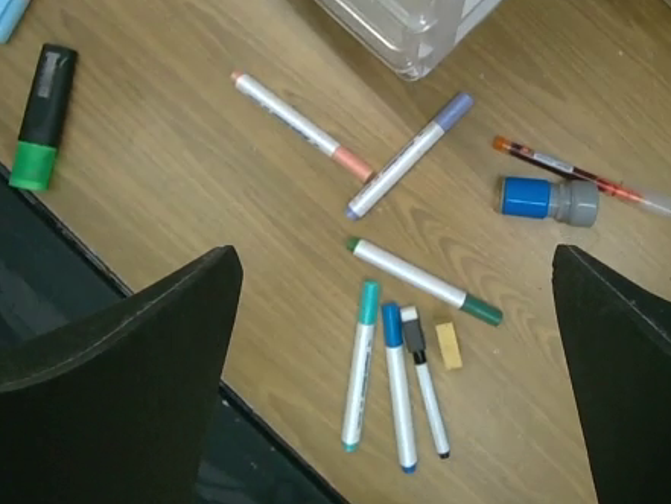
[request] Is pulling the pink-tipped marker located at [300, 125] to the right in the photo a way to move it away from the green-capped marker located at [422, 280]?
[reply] no
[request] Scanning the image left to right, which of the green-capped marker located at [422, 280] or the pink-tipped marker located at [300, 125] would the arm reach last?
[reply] the green-capped marker
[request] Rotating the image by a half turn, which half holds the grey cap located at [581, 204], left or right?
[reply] left
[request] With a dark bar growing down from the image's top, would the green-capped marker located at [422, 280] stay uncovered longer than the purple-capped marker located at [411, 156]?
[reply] yes
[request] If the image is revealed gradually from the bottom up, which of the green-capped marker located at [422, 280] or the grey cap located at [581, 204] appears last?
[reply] the grey cap
